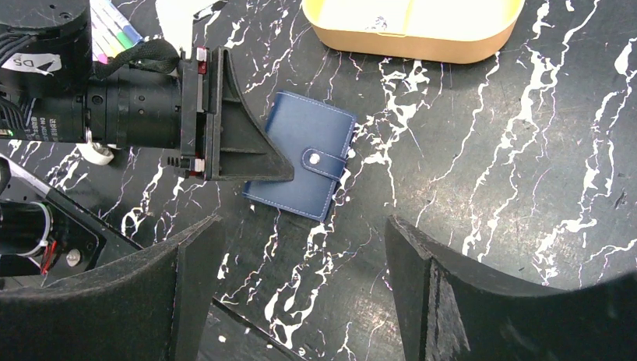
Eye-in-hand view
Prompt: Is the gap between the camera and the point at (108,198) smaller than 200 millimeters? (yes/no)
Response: no

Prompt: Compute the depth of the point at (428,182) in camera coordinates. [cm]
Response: 29.5

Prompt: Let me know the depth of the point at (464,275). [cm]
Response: 7.8

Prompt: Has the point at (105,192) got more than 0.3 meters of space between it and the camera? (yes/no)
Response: yes

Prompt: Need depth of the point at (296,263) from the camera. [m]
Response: 0.316

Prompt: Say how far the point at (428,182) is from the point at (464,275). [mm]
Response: 226

